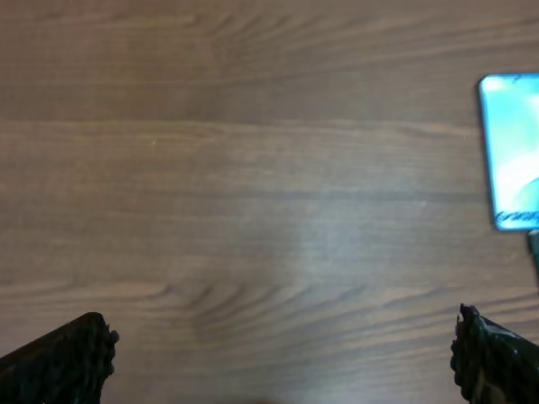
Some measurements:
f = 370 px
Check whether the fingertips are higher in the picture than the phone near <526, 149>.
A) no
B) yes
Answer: A) no
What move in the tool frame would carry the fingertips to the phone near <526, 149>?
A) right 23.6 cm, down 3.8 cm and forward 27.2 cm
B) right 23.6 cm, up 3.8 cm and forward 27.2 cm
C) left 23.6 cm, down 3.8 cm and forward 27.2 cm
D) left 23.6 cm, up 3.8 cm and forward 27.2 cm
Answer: A) right 23.6 cm, down 3.8 cm and forward 27.2 cm
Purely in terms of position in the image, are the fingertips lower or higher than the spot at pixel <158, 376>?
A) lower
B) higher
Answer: B) higher
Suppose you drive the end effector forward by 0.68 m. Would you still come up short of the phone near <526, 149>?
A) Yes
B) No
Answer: B) No
